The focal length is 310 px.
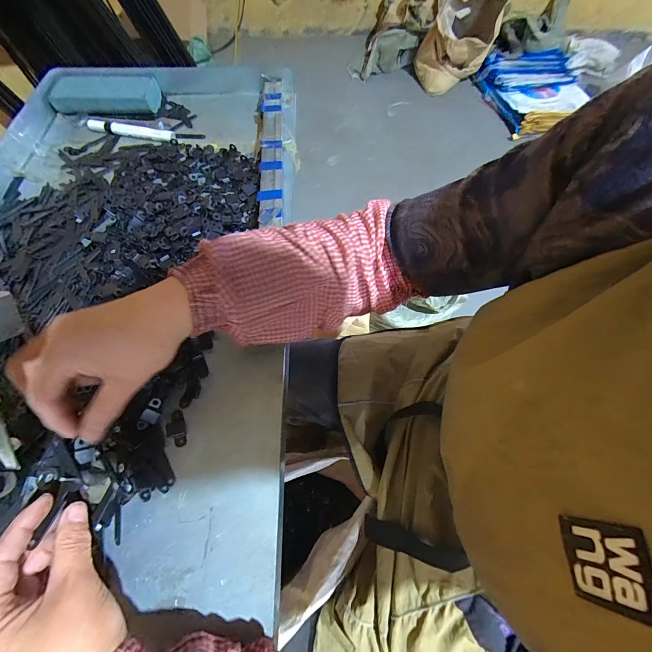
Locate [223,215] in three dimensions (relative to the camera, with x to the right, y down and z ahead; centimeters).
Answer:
(-13.0, -14.0, 38.9)

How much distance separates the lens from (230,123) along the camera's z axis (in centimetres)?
51.1

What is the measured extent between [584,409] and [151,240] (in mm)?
419

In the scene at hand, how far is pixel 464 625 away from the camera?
0.377 metres

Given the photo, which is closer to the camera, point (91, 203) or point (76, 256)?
point (76, 256)

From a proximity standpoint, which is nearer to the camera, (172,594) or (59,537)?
(59,537)

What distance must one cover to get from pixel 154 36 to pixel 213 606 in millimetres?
1832

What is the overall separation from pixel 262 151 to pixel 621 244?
1.372 feet

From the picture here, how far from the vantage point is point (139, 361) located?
0.228 meters

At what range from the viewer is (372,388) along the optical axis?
0.487 m

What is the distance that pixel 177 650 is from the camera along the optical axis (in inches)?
8.24

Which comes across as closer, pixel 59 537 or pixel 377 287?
pixel 59 537

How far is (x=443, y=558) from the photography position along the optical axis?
35.1 centimetres

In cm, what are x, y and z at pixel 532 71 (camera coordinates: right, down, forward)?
(123.4, -152.8, 183.0)

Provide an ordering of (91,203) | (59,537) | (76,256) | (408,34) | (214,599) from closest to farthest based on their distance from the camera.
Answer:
(59,537), (214,599), (76,256), (91,203), (408,34)

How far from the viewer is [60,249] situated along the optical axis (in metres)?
0.361

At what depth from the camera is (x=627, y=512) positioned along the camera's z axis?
0.160 metres

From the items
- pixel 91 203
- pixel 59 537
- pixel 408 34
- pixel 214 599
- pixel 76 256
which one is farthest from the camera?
pixel 408 34

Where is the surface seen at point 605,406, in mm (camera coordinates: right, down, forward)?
(151, 43, 166)

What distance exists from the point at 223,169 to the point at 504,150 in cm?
186.4

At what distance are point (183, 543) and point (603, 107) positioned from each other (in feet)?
1.415

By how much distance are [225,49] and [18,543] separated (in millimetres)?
2559

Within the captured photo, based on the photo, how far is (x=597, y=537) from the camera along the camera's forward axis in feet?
0.549
